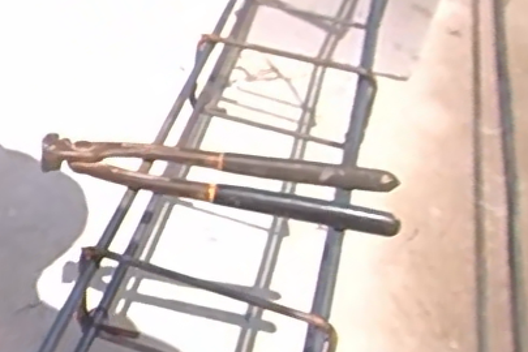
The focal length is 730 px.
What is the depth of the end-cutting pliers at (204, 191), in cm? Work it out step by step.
Edges: (40, 164), (391, 214)
Real span parallel to the image plane ≈ 21.9 cm
Apparent span = √((391 − 40)² + (214 − 164)²) = 355 px
Depth = focal length × real span / apparent span = 730 × 21.9 / 355 = 45.0 cm
